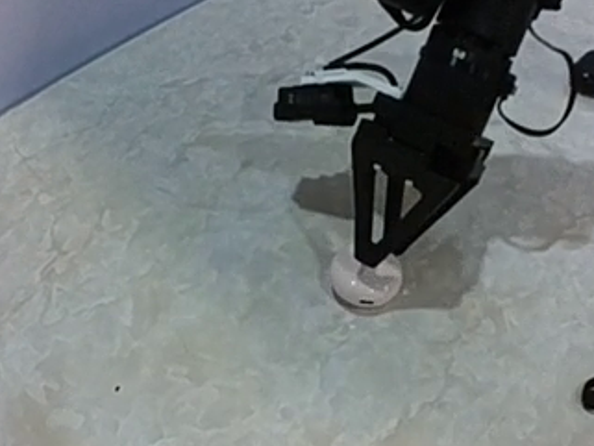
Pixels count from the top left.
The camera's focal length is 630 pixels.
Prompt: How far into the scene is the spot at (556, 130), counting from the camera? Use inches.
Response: Around 21.1 in.

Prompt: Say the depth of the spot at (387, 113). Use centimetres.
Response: Around 36.0 cm.

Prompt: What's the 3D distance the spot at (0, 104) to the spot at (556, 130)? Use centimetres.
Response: Around 55.2 cm.

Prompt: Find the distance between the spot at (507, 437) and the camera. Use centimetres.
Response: Around 35.2 cm.

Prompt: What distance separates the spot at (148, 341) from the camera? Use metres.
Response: Around 0.410 m.

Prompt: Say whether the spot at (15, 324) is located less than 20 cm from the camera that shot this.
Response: Nope.

